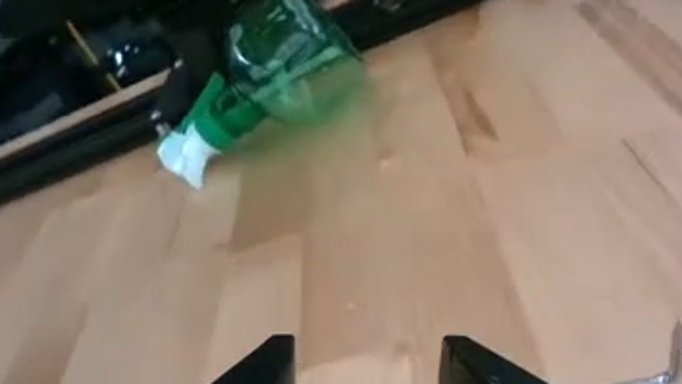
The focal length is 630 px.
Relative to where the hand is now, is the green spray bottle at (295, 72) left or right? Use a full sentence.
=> Aligning the TCP with the green spray bottle at (295, 72) requires a shift to the left.
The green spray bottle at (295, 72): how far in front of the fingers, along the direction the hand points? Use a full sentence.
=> Projected onto the approach axis, the distance from the fingertips to the green spray bottle at (295, 72) comes to 0.331 metres.
